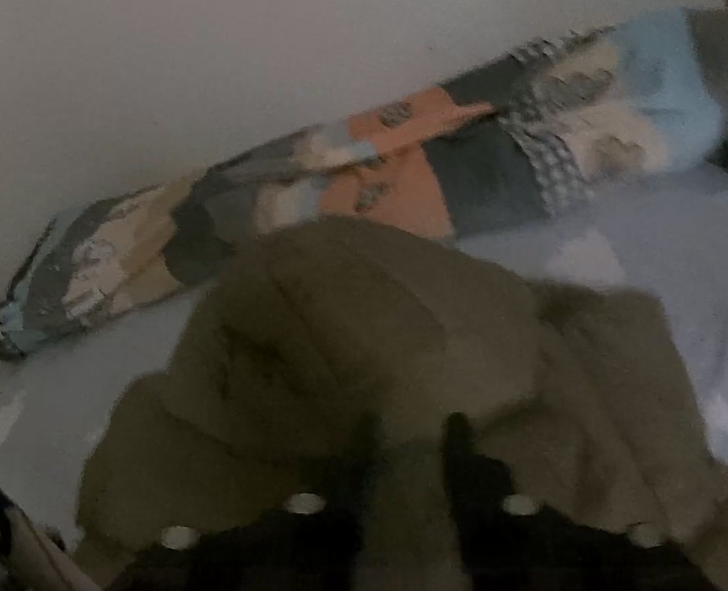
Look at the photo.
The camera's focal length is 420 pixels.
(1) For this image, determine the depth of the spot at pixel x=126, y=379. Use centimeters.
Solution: Approximately 51.0 centimeters
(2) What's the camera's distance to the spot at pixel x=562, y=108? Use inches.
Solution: Approximately 19.2 inches
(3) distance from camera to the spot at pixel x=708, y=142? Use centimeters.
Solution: Approximately 39.6 centimeters
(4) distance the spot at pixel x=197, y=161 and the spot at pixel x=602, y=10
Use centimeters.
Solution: Approximately 108.1 centimeters
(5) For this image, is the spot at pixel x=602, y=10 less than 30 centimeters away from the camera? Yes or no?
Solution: No
